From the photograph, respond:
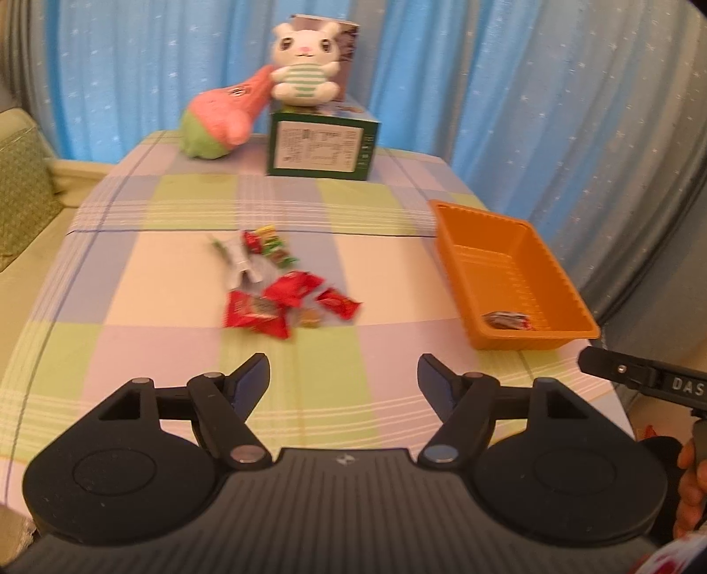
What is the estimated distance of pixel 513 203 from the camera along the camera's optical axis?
0.992m

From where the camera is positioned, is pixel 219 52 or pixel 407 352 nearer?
pixel 407 352

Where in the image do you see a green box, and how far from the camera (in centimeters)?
(321, 148), 58.1 centimeters

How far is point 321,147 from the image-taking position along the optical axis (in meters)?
0.580

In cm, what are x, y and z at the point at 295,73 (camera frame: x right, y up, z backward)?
(-8.8, 37.1, -50.6)

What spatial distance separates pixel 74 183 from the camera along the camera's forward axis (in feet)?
2.863

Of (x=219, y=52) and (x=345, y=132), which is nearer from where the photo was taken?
(x=345, y=132)

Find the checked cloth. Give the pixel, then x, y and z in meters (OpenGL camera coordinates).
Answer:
(177, 318), at (-0.186, -0.043, -0.333)

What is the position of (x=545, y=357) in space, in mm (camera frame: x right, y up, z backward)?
(280, -109, -393)

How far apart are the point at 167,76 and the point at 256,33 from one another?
309 millimetres

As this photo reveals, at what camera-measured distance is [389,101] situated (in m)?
0.860

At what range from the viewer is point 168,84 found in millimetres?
785

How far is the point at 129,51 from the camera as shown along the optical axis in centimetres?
70.6

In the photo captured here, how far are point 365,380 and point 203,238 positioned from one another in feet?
0.959

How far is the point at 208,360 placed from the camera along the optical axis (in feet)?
1.008

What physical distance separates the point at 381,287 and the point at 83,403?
38.2cm

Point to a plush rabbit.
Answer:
(304, 62)

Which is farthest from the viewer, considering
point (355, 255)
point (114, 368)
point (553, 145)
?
point (553, 145)

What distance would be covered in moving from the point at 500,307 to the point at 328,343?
26.9 centimetres

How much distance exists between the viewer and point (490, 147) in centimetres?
90.1
